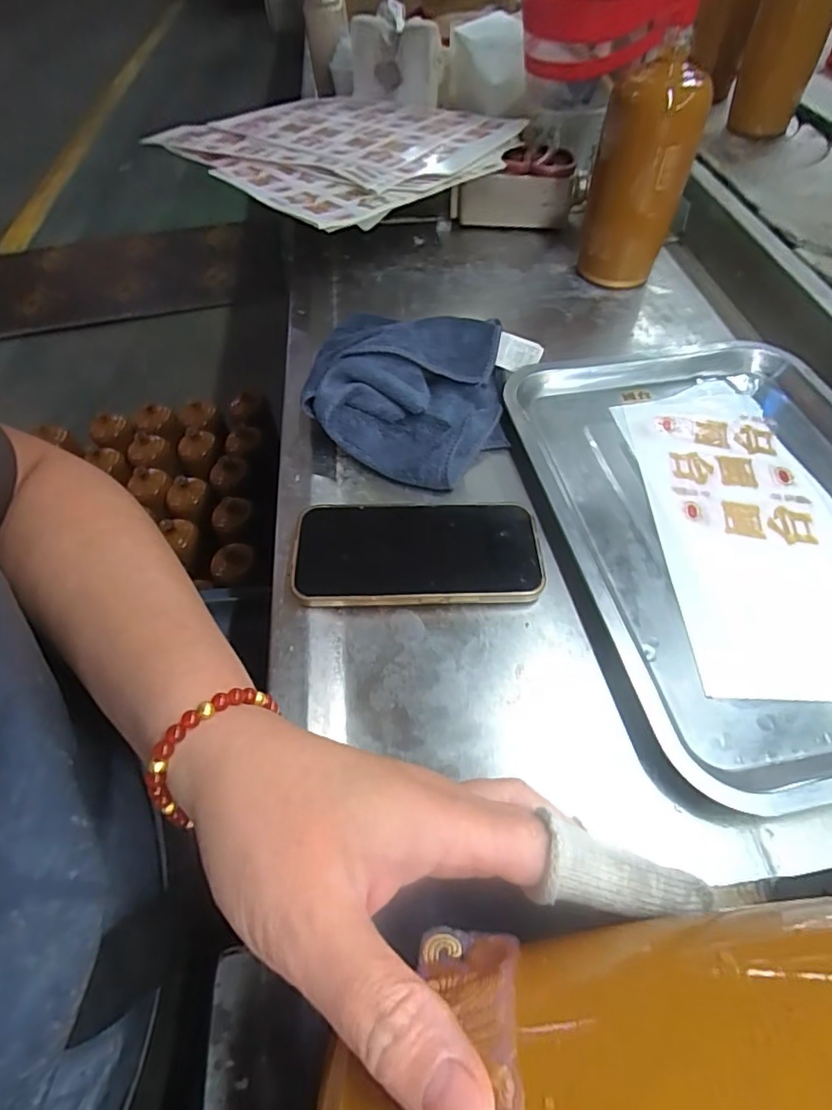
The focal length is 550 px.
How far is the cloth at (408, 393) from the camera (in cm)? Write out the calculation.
Edge pixels: (313, 362), (538, 362)
Real size across the view ~ 17.6 cm
Size in the image = 538 - 313 = 225 px
Depth = focal length * real size / size in the image = 550 * 17.6 / 225 = 43.0 cm
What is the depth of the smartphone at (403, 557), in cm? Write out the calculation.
Edge pixels: (293, 557), (540, 554)
Real size across the view ~ 16.2 cm
Size in the image = sqrt((540 - 293)**2 + (557 - 554)**2) = 247 px
Depth = focal length * real size / size in the image = 550 * 16.2 / 247 = 36.1 cm
